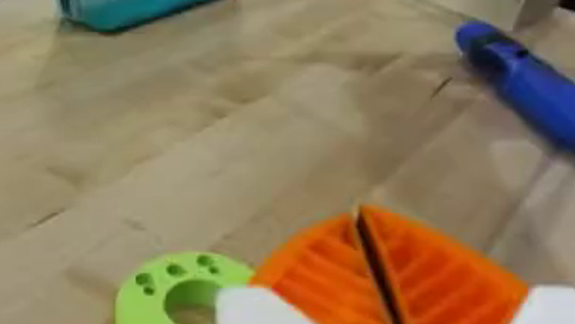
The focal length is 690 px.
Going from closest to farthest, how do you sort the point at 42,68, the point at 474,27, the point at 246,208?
1. the point at 246,208
2. the point at 42,68
3. the point at 474,27

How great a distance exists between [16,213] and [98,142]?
0.098m

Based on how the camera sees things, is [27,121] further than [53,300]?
Yes

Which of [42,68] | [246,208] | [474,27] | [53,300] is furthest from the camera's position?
[474,27]

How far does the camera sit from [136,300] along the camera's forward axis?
0.360 metres

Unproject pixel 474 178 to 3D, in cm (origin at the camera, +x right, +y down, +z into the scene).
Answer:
(14.2, 1.3, 55.0)

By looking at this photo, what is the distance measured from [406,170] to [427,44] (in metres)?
0.241

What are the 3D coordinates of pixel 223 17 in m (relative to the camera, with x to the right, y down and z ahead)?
(-0.068, -0.150, 0.717)

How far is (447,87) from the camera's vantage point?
66.8cm

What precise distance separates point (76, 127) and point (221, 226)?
0.153m

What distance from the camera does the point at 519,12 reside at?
2.582 feet

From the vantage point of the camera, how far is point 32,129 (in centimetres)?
50.5

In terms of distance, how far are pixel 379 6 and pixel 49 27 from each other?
0.371 m

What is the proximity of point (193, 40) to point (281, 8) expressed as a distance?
0.137 m

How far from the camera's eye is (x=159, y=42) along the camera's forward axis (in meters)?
0.652

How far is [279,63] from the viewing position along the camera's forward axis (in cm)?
65.5

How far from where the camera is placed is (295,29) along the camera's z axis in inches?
28.44

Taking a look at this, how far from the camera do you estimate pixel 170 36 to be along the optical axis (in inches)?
26.24

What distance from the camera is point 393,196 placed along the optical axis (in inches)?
20.21

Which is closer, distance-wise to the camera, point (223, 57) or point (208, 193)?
point (208, 193)

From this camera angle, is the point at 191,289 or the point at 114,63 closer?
the point at 191,289

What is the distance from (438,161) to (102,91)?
0.279 metres

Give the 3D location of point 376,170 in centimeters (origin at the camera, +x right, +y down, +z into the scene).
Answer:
(6.6, 0.7, 53.7)
